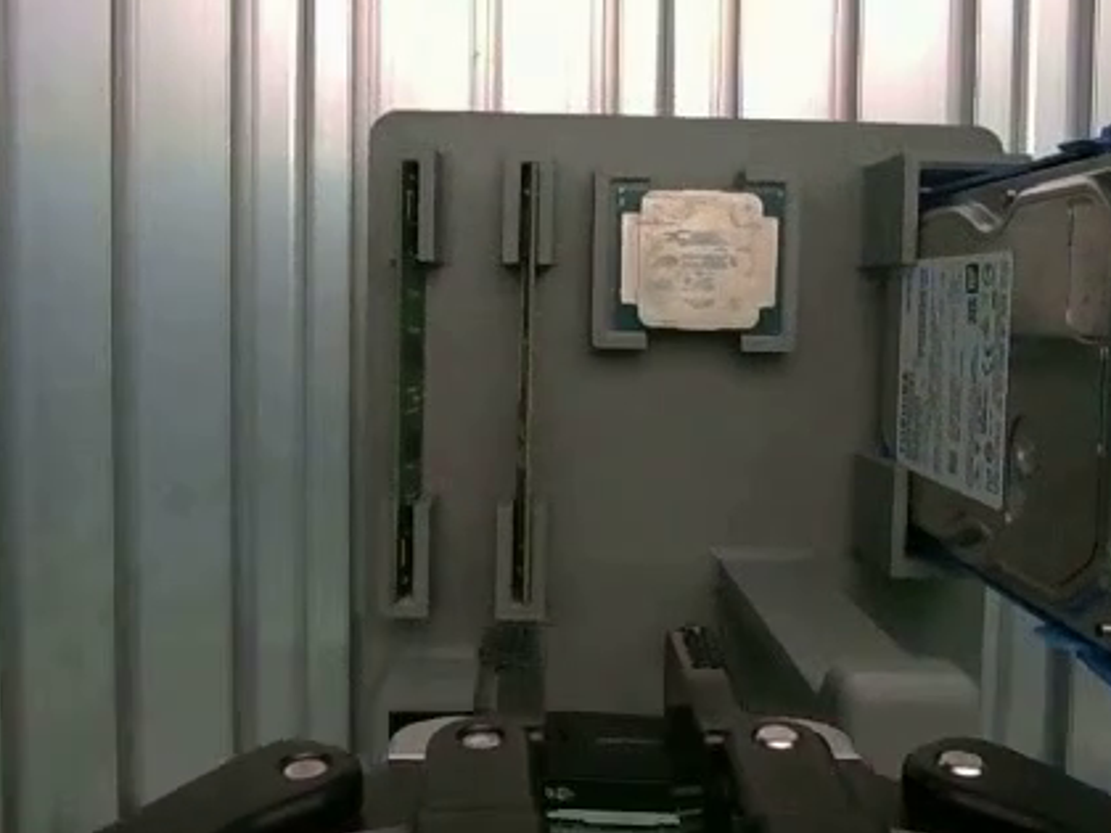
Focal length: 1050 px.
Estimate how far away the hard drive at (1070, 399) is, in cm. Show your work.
Real span ≈ 10.2 cm
Endpoints: (1058, 626), (1083, 156)
Span in pixels = √((1083 - 1058)² + (626 - 156)²) = 471 px
Depth = focal length · real span / span in pixels = 1050 · 10.2 / 471 = 22.7 cm
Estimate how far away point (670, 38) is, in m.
0.34
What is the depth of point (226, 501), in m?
0.35
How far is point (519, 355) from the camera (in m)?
0.34
